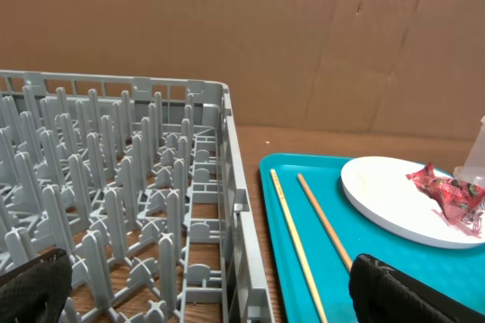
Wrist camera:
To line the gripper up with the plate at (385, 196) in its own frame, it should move 245 mm right and 153 mm down.
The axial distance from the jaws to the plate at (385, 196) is 277 mm.
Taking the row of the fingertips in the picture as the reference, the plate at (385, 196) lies above it.
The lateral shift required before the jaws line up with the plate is 245 mm right.
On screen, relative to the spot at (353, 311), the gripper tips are higher.
